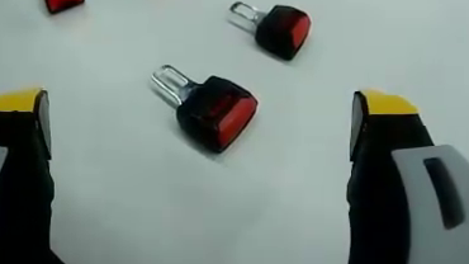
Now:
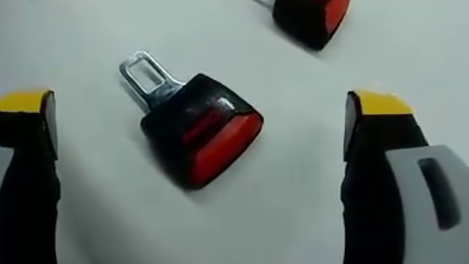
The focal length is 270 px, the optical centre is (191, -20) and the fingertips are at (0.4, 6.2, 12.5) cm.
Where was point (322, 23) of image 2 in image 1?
[291, 42]
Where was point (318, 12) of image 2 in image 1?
[287, 34]
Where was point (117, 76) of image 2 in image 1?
[148, 83]
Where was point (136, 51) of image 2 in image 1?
[162, 64]
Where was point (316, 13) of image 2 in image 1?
[285, 35]
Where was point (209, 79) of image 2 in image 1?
[220, 78]
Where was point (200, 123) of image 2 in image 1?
[219, 104]
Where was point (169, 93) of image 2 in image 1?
[192, 90]
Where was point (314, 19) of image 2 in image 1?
[286, 40]
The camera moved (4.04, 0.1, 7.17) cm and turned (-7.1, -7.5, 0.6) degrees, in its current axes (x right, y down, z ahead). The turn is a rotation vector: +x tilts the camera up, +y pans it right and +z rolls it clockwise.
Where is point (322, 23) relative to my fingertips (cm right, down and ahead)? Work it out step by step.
Same point in image 1: (291, 42)
Lens distortion: too large to triangulate
Depth ~ 15.6 cm
Right of the camera ~ 8.4 cm
Down from the camera ~ 2.8 cm
Offset = (right, down, depth) - fingertips = (8.4, 2.8, 15.6) - (0.4, 6.2, 12.5) = (8.0, -3.4, 3.1) cm
If I closed now, would that point be between the fingertips? no
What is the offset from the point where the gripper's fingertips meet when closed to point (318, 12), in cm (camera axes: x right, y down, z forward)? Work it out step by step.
Same point in image 1: (287, 34)
Lens distortion: too large to triangulate
Depth ~ 15.8 cm
Right of the camera ~ 8.1 cm
Down from the camera ~ 2.0 cm
Offset = (right, down, depth) - fingertips = (8.1, 2.0, 15.8) - (0.4, 6.2, 12.5) = (7.7, -4.2, 3.3) cm
If I closed now, would that point be between the fingertips? no
